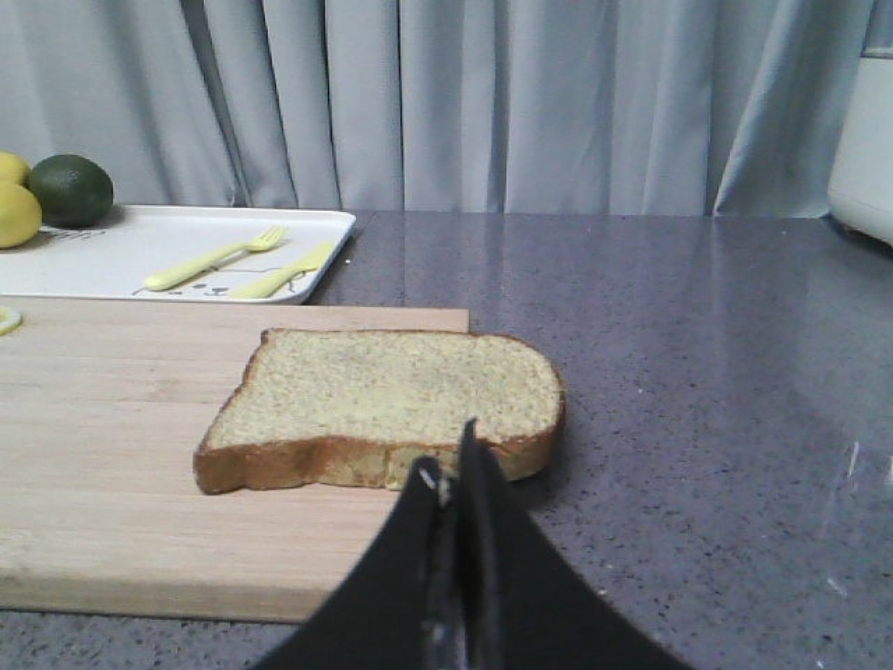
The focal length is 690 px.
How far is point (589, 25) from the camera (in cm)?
68.5
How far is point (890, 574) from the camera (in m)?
0.241
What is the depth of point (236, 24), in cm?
70.5
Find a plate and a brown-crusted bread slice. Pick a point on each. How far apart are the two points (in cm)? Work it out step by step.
Plate: pixel (103, 258), depth ≈ 57.1 cm
Brown-crusted bread slice: pixel (329, 405), depth ≈ 28.3 cm
Gap across the image ≈ 24.8 cm
Depth gap = 57.1 − 28.3 = 28.8 cm
Total distance = √(gap across the image² + depth gap²) = √(24.8² + 28.8²) = 38.0 cm
